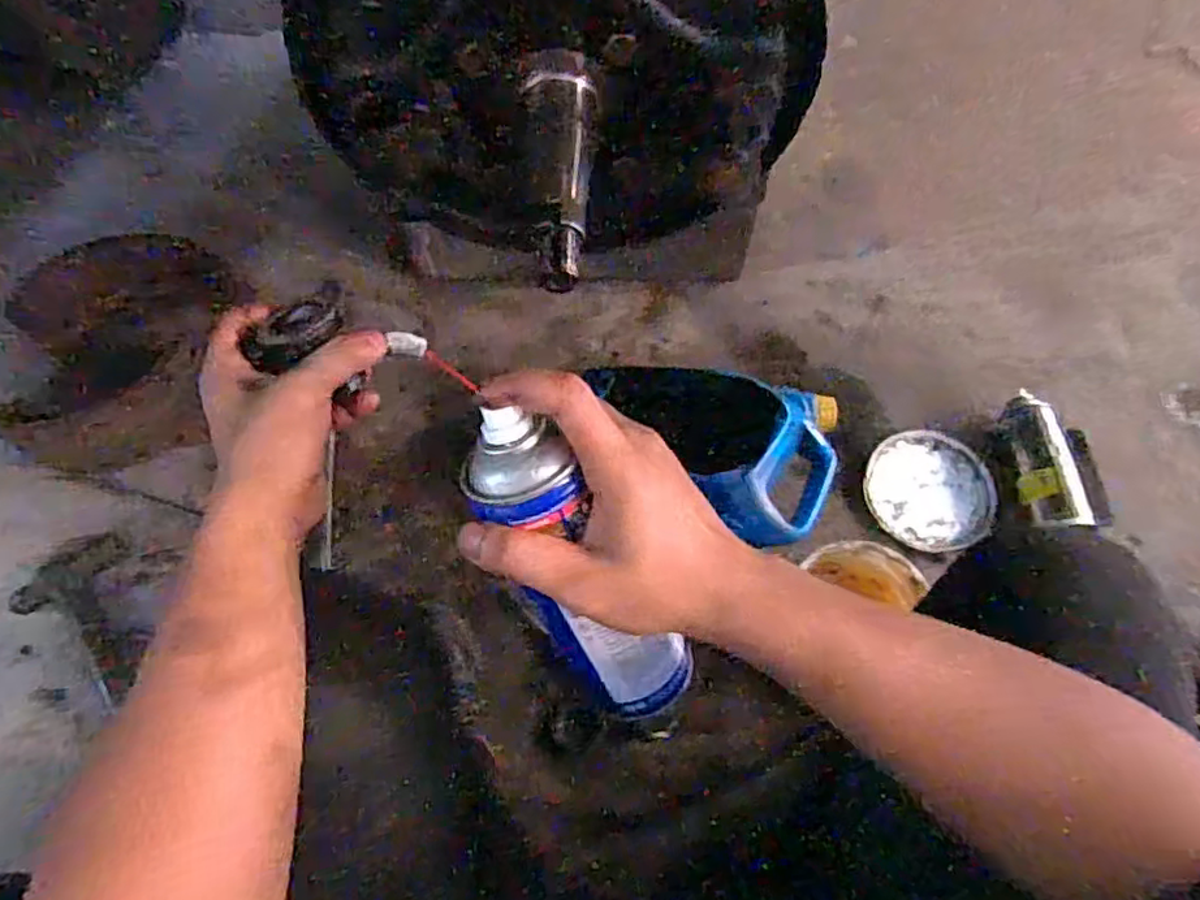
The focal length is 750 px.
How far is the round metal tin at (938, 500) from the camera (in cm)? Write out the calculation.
Edges: (862, 491), (997, 492)
Physical size ~ 16.5 cm
Size in pixels = sqrt((997 - 862)**2 + (492 - 491)**2) = 135 px
Depth = focal length * physical size / size in pixels = 750 * 16.5 / 135 = 91.7 cm
